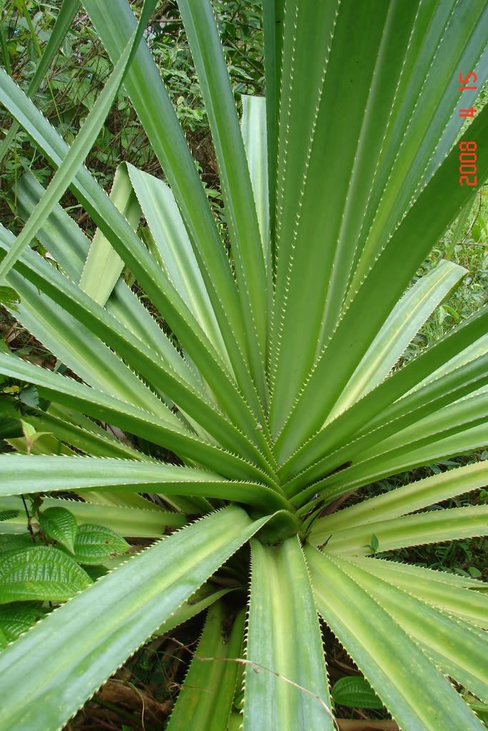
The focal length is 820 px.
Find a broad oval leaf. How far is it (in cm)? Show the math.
Pixel: (97, 545)
Edges: (73, 545), (128, 544)
Apparent size = sqrt((128 - 73)^2 + (545 - 544)^2) = 55 px
Physical size ≈ 6.0 cm
Distance from the camera = focal length * physical size / apparent size = 820 * 6.0 / 55 = 89.5 cm
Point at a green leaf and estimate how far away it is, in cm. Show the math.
Pixel: (176, 250)
Edges: (131, 165), (226, 361)
Apparent size = sqrt((226 - 131)^2 + (361 - 165)^2) = 218 px
Physical size ≈ 39.8 cm
Distance from the camera = focal length * physical size / apparent size = 820 * 39.8 / 218 = 149.7 cm
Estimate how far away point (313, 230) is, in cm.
97.7
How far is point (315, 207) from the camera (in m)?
0.957
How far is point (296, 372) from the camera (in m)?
1.150
